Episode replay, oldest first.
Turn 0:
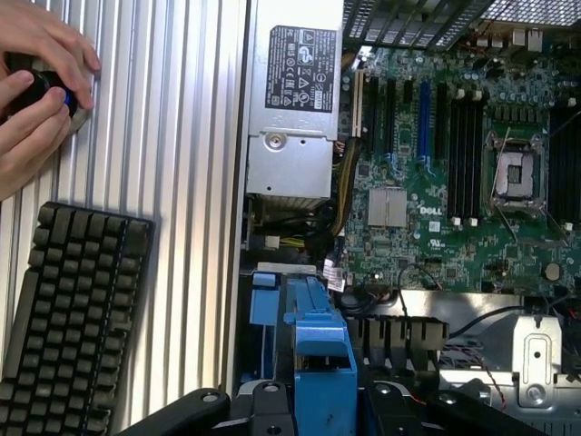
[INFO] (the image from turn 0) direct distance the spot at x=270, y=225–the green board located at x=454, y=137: 24.7 cm
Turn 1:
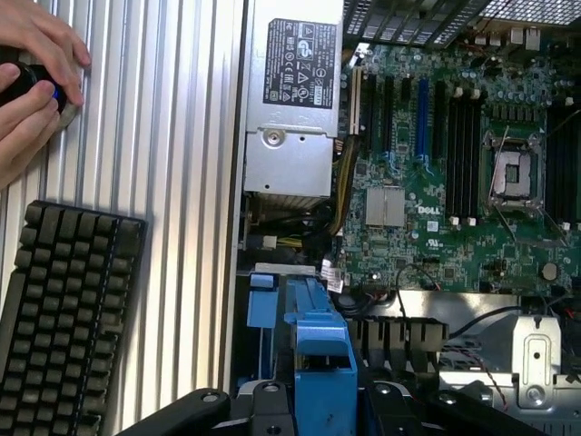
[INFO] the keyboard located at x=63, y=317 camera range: 36.1 cm
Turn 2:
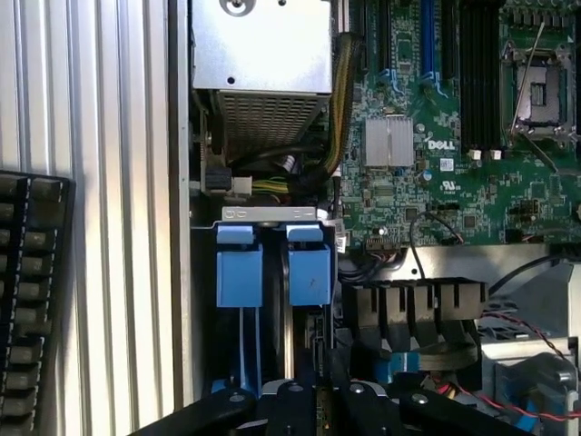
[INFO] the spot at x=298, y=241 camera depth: 16.5 cm
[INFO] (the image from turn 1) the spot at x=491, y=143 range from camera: 41.4 cm
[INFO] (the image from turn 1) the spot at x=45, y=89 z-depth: 35.5 cm
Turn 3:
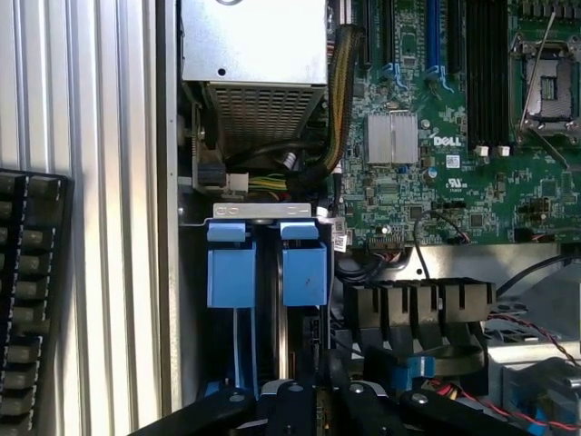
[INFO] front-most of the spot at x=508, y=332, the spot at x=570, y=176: the spot at x=508, y=332
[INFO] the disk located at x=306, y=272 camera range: 16.2 cm
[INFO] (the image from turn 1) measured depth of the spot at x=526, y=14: 38.6 cm
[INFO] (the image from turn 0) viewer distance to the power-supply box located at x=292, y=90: 26.3 cm
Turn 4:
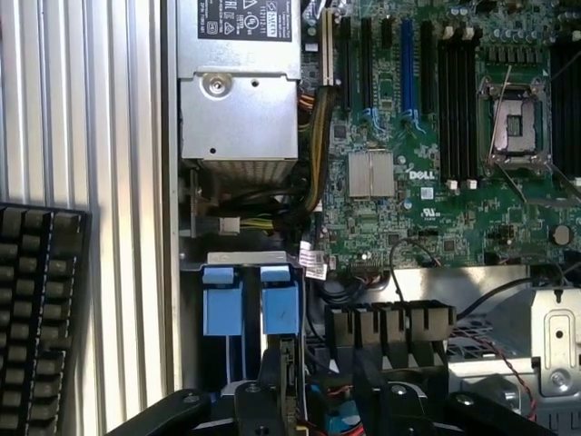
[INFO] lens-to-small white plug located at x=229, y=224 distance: 25.0 cm
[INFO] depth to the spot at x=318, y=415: 23.5 cm
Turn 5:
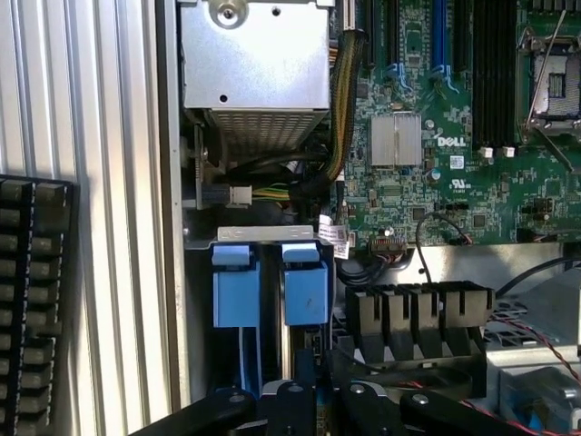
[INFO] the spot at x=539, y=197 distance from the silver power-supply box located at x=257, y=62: 30.2 cm
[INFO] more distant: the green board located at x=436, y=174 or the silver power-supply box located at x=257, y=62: the green board
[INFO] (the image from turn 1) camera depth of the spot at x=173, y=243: 41.0 cm
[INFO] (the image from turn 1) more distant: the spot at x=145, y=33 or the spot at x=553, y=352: the spot at x=145, y=33
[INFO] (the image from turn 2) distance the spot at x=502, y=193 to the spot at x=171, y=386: 35.2 cm
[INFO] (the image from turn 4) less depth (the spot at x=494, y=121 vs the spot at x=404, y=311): the spot at x=404, y=311
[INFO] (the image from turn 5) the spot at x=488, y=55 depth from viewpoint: 30.3 cm
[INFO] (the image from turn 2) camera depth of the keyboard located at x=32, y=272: 26.2 cm
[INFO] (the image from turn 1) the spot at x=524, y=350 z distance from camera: 32.8 cm
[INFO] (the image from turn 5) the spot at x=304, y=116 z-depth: 16.3 cm
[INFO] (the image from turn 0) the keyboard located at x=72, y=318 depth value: 37.3 cm
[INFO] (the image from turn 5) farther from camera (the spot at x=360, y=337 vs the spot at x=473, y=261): the spot at x=473, y=261
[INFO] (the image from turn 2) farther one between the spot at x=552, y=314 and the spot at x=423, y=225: the spot at x=423, y=225
